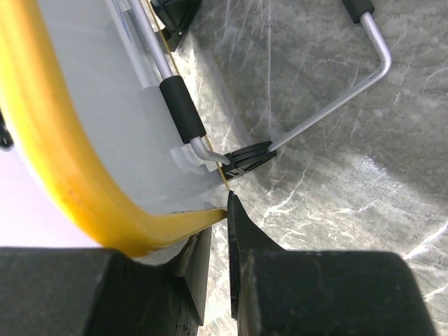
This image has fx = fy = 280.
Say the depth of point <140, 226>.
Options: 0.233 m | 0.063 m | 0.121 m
0.063 m

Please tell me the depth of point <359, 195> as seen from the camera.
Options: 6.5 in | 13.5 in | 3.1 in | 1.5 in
6.5 in

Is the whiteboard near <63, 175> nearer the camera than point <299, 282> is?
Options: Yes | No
No

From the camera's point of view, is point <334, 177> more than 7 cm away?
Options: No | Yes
Yes

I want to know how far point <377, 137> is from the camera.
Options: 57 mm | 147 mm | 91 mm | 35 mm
147 mm

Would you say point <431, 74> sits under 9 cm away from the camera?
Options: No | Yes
No

